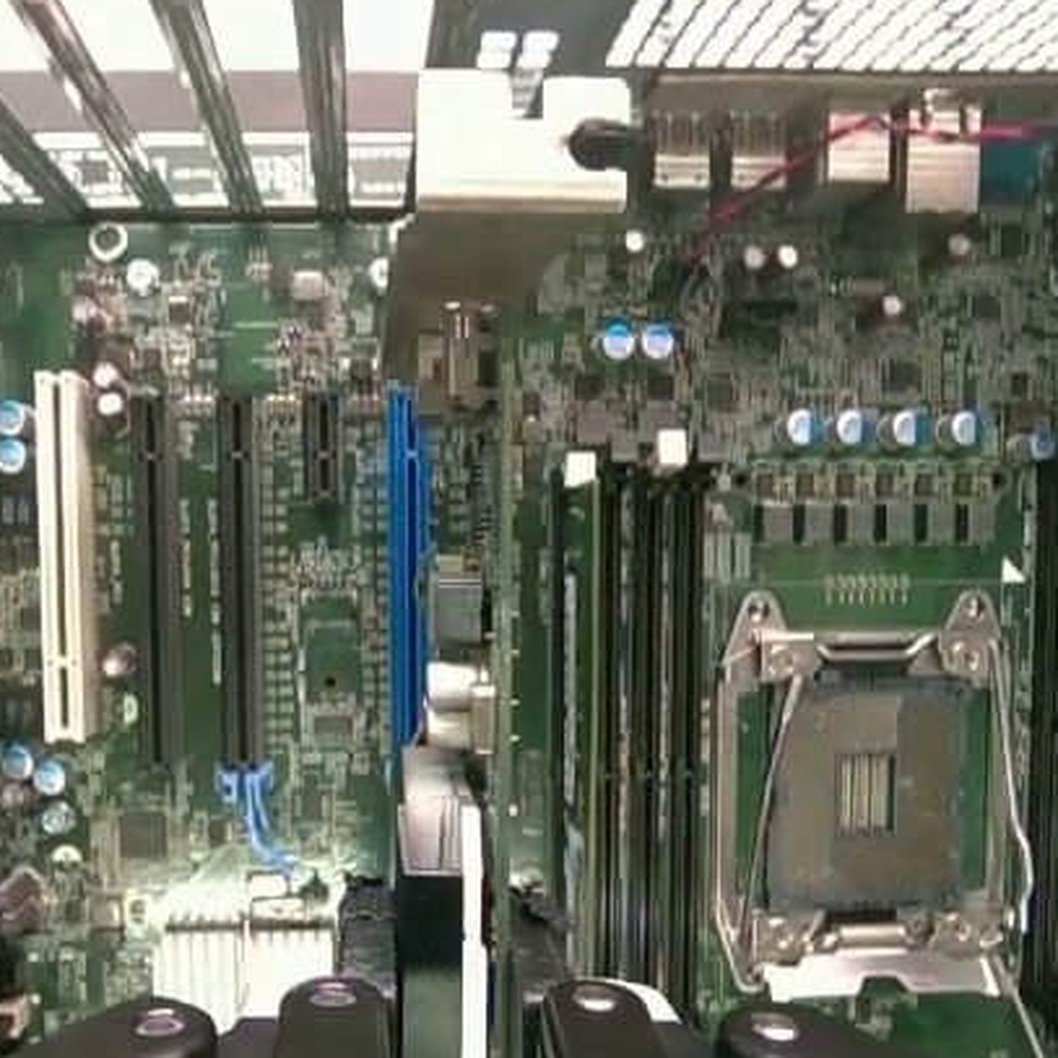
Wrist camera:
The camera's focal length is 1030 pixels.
<question>Relative to the board seen at (292,669), is steering to the right a move toward or away from it?</question>
<answer>away from</answer>
<question>Say someone nudges the board seen at (292,669) straight toward the middle of the picture. Would it slide left or right?</question>
<answer>right</answer>
